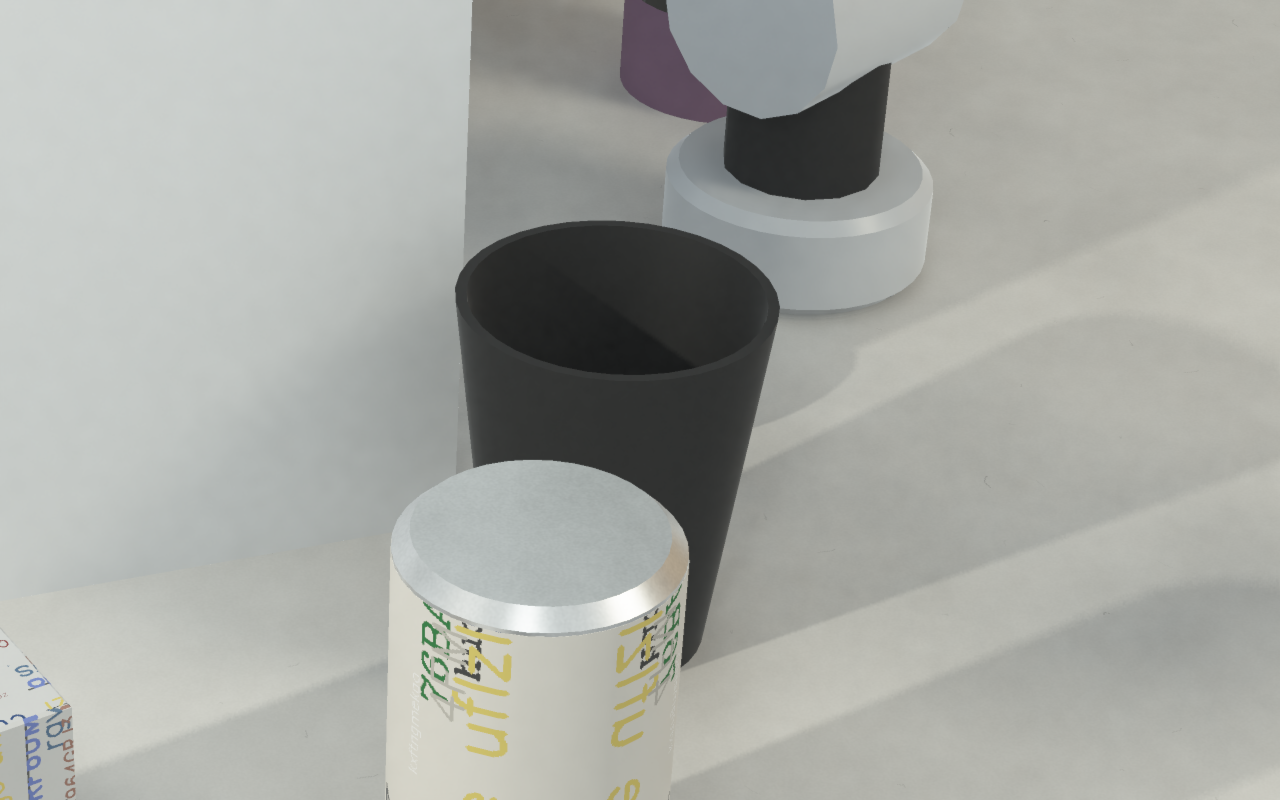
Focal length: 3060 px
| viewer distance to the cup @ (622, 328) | 84.6 centimetres |
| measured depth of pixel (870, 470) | 93.2 centimetres |
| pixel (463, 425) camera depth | 94.0 centimetres |
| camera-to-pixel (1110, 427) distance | 96.3 centimetres |
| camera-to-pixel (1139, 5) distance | 124.8 centimetres |
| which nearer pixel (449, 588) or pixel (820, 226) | Pixel (449, 588) |
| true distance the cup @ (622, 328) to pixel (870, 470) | 12.1 centimetres |
